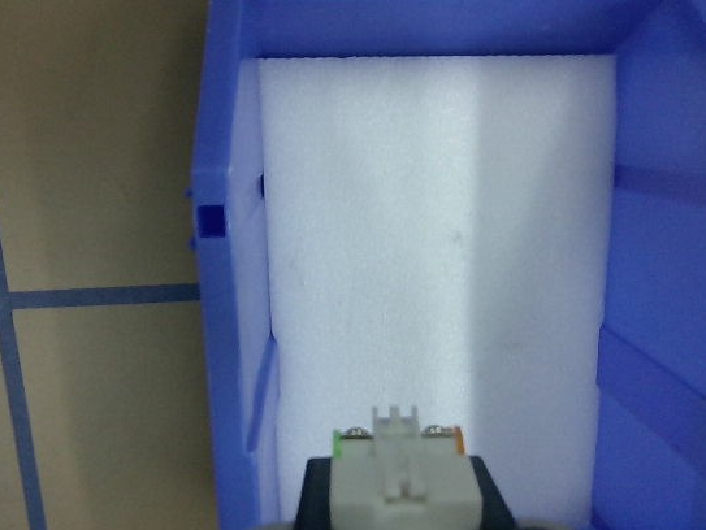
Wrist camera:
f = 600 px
(1) At which pixel can you see the blue bin, and how far away, in inches?
Solution: (226, 207), 8.1 inches
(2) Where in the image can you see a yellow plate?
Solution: I can't answer that: there isn't a yellow plate in the photo.
